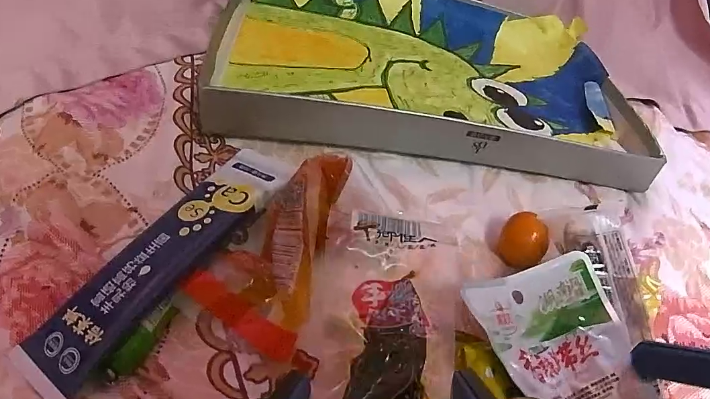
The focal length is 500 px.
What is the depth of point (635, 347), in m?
0.228
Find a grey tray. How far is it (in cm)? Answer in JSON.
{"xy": [425, 133], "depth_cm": 31.7}
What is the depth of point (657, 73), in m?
0.513
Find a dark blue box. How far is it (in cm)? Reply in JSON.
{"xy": [143, 278], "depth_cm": 20.9}
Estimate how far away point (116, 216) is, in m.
0.245
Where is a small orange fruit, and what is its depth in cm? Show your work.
Position in the image: (524, 239)
Endpoints: (499, 230), (547, 252)
Size in pixels = sqrt((547 - 499)^2 + (252 - 230)^2) = 53 px
Physical size ≈ 3.2 cm
Distance = focal length * physical size / size in pixels = 500 * 3.2 / 53 = 30.2 cm
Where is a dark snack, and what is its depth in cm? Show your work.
Position in the image: (388, 365)
Endpoints: (345, 387), (423, 391)
Size in pixels = sqrt((423 - 345)^2 + (391 - 387)^2) = 78 px
Physical size ≈ 2.4 cm
Distance = focal length * physical size / size in pixels = 500 * 2.4 / 78 = 15.4 cm
